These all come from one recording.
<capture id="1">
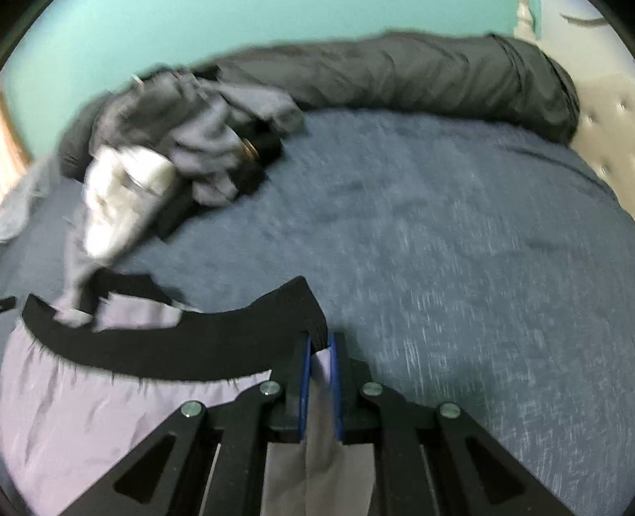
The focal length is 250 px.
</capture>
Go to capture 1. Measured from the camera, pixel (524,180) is 31.4 cm away.
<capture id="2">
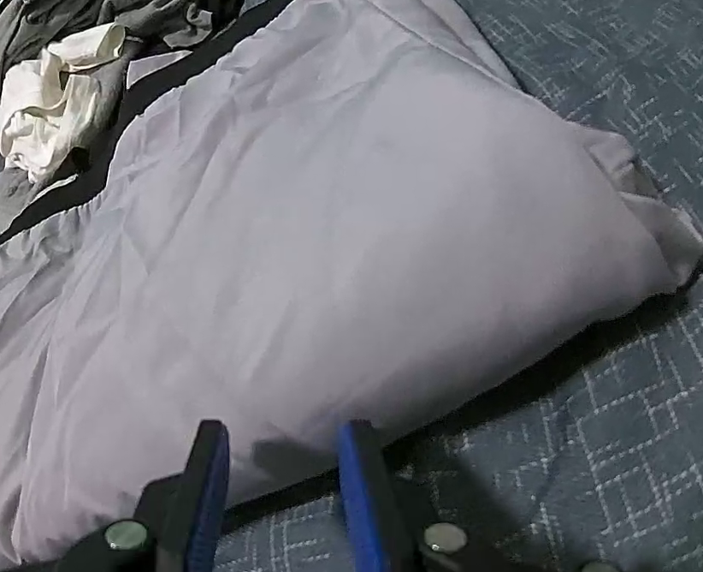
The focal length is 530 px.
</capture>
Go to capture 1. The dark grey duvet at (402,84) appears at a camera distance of 45.1 cm.
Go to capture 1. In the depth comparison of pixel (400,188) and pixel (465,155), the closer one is pixel (400,188).
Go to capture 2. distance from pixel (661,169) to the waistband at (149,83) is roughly 33.2 cm
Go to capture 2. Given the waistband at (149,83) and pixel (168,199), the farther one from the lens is the waistband at (149,83).
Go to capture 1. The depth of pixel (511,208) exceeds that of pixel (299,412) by 20.7 cm.
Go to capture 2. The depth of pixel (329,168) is 16.4 cm.
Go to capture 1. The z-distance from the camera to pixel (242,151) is 33.1 cm.
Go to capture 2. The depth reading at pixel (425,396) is 12.8 cm.
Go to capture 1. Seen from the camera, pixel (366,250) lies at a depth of 25.3 cm.
